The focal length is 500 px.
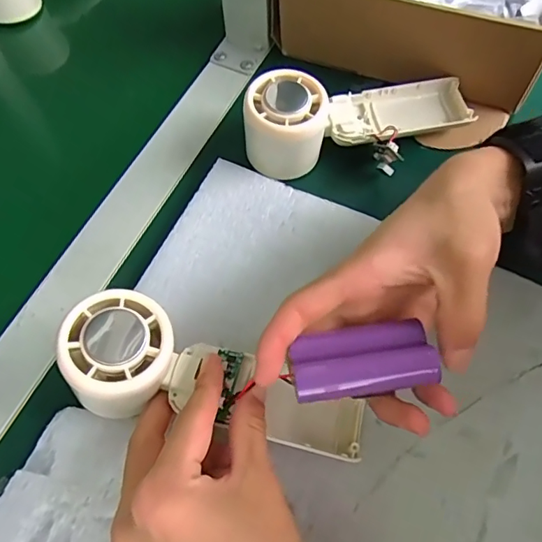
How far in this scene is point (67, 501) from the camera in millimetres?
265

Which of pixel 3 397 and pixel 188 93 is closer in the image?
pixel 3 397

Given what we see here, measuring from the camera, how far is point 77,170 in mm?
920

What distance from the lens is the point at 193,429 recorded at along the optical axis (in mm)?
225

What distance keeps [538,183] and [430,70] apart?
0.149m

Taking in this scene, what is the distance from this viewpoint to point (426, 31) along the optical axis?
34.8cm

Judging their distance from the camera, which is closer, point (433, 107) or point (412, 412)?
point (412, 412)

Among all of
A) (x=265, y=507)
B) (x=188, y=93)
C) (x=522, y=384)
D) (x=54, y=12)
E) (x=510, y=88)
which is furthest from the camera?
(x=54, y=12)

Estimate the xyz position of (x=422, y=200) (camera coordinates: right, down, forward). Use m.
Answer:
(0.073, -0.034, 0.239)

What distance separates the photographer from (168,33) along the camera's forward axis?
2.578ft

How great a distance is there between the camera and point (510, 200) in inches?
10.72

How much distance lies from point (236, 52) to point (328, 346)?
29.1 cm

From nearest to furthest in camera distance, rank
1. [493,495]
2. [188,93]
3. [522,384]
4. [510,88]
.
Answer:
[493,495] < [522,384] < [510,88] < [188,93]

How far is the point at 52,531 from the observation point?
26.0 centimetres

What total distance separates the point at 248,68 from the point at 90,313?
0.853ft

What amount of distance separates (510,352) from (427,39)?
0.733 feet

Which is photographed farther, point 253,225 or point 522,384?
point 253,225

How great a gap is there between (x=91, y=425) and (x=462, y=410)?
0.691 ft

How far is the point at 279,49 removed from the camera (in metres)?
0.416

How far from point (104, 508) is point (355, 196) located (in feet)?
0.835

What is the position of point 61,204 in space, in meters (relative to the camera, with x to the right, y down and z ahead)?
(-0.404, -0.128, 0.955)

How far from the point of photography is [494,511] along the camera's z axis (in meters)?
0.259

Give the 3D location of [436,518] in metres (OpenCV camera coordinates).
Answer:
(0.087, 0.130, 0.260)
